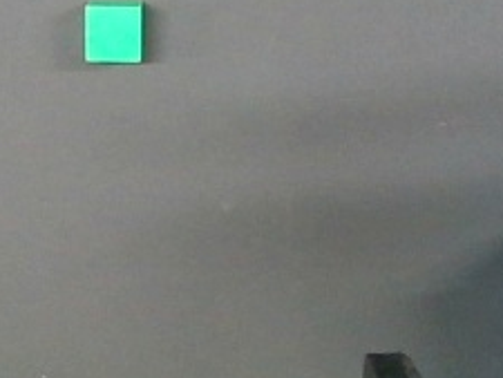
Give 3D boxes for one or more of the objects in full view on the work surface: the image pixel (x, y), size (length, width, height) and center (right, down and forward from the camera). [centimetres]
1. green cube: [112, 27], [3.9, 3.6, 2.2], [-8.8, -10.1, 54.7] cm

